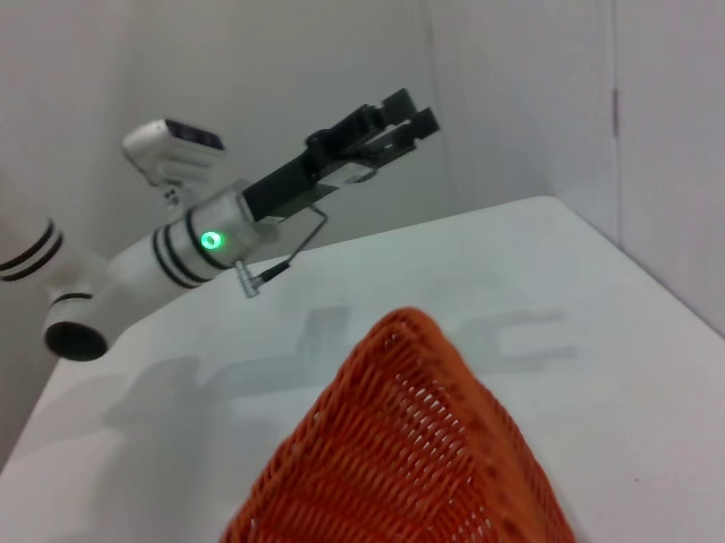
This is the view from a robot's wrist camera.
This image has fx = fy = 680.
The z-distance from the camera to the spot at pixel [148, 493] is 0.553 m.
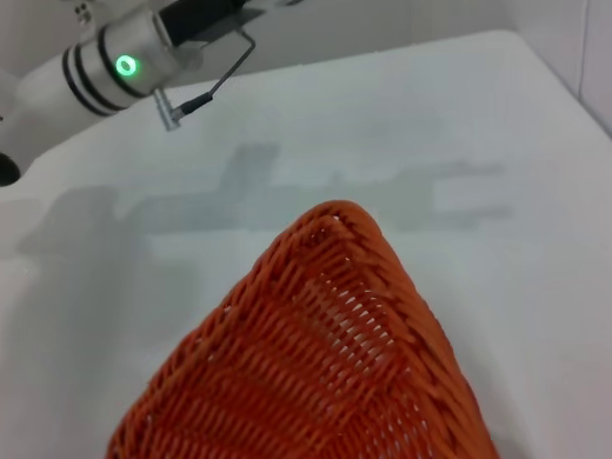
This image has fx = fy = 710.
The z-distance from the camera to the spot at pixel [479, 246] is 0.539 m.
